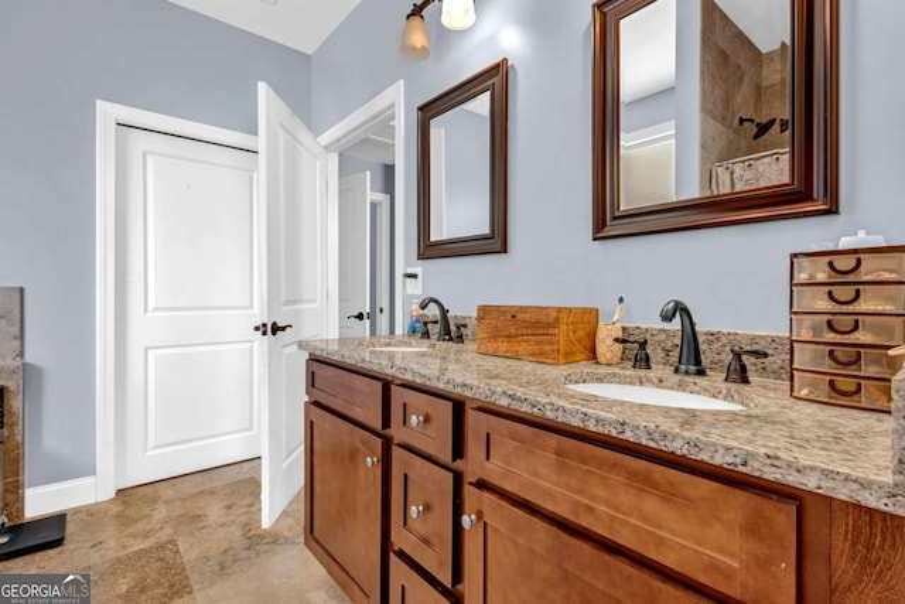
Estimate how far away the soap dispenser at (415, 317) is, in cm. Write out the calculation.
Edge pixels: (416, 300), (413, 335)
Real span ≈ 15.2 cm
Span in pixels = sqrt((416 - 413)^2 + (335 - 300)^2) = 35 px
Focal length ≈ 430 px
Depth = focal length * real span / span in pixels = 430 * 15.2 / 35 = 186.7 cm
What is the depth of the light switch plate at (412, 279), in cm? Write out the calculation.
Edge pixels: (412, 267), (412, 295)
Real span ≈ 13.3 cm
Span in pixels = 295 - 267 = 28 px
Depth = focal length * real span / span in pixels = 430 * 13.3 / 28 = 204.2 cm
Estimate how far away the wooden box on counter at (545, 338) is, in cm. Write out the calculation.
Edge pixels: (476, 333), (596, 336)
Real span ≈ 32.7 cm
Span in pixels = sqrt((596 - 476)^2 + (336 - 333)^2) = 120 px
Depth = focal length * real span / span in pixels = 430 * 32.7 / 120 = 117.2 cm
